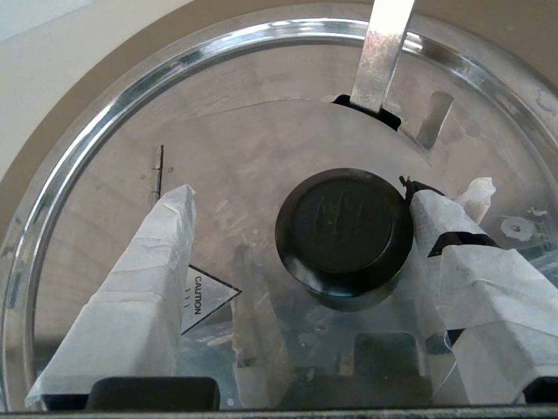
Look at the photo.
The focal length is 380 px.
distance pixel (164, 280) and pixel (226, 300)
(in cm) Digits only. 6
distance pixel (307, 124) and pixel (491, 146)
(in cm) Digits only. 7
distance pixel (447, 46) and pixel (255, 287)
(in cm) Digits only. 13
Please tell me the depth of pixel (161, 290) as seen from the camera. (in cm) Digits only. 8
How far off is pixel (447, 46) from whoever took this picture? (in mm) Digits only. 156
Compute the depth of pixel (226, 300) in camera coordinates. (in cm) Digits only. 15
